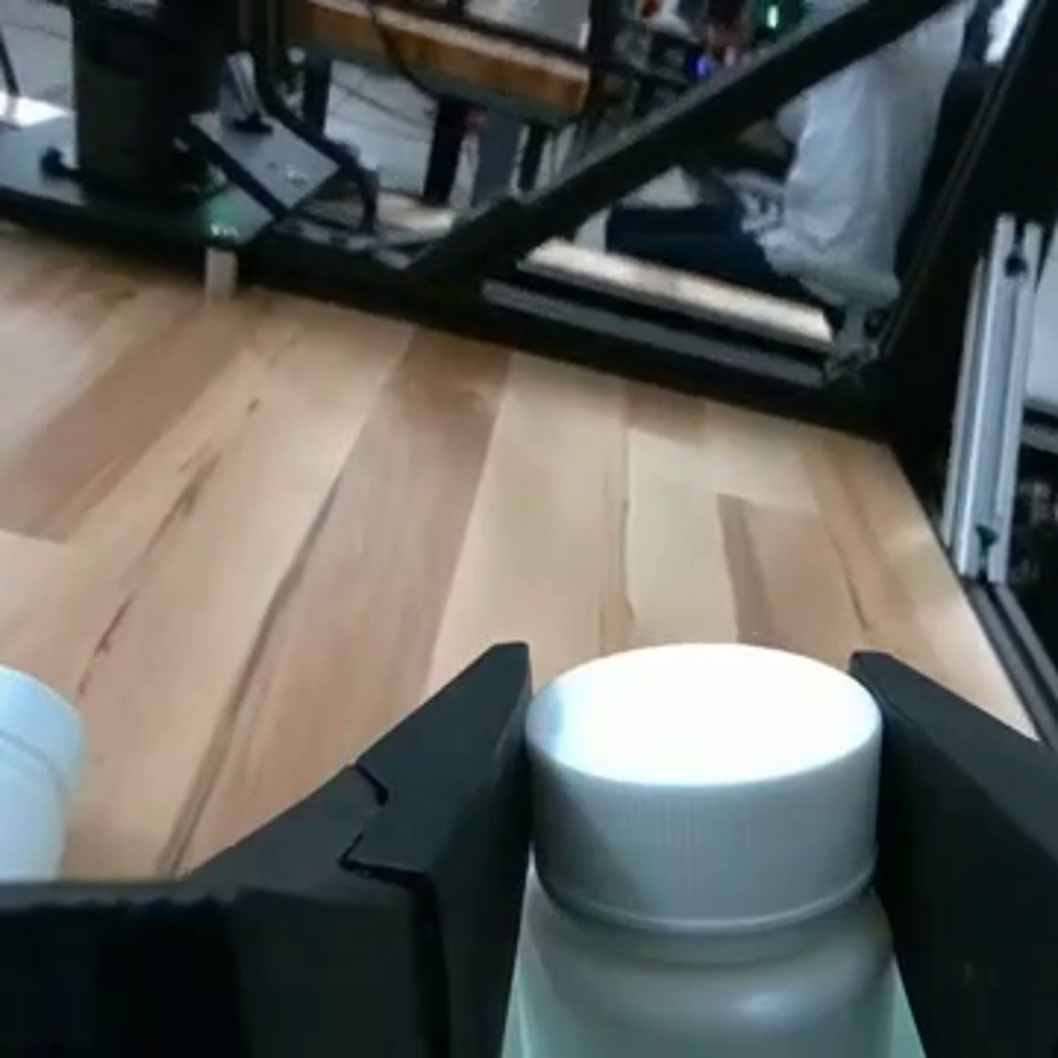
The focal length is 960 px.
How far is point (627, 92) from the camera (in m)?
1.478
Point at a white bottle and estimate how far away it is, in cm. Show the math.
Location: (706, 944)
Endpoints: (536, 850), (874, 850)
Size in the image = 874 − 536 = 338 px
Actual size ≈ 3.1 cm
Distance = focal length × actual size ÷ size in the image = 960 × 3.1 ÷ 338 = 8.8 cm
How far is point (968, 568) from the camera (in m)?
0.365
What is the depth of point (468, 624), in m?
0.262
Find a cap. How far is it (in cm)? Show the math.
Location: (700, 739)
Endpoints: (533, 787), (877, 787)
Size in the image = 877 − 533 = 344 px
Actual size ≈ 3.2 cm
Distance = focal length × actual size ÷ size in the image = 960 × 3.2 ÷ 344 = 8.9 cm
